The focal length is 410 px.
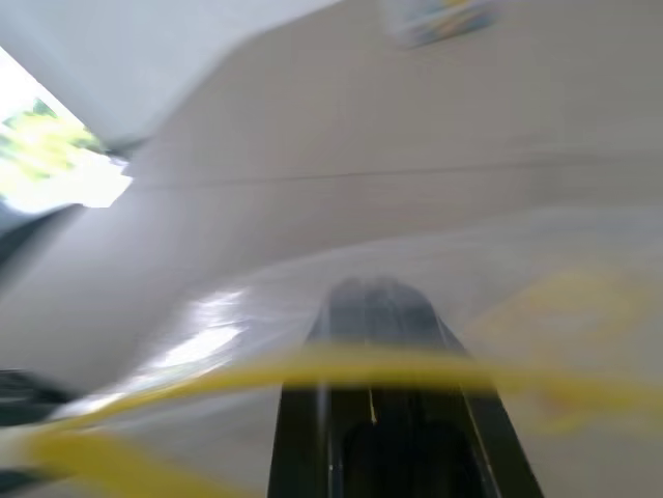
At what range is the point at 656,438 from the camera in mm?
122

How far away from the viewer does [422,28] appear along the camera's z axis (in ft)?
1.34

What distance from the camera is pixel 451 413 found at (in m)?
0.06

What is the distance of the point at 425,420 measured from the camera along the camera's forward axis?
0.06 metres

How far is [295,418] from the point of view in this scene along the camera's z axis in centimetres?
6.3

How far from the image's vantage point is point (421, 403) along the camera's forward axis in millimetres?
64

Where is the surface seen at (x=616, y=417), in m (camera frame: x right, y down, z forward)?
(0.090, 0.052, 0.123)

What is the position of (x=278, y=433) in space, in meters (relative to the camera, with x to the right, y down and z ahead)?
(-0.007, 0.028, 0.061)

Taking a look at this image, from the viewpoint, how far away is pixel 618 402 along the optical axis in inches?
4.86

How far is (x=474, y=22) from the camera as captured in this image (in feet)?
1.20

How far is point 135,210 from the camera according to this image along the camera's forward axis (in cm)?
52.4
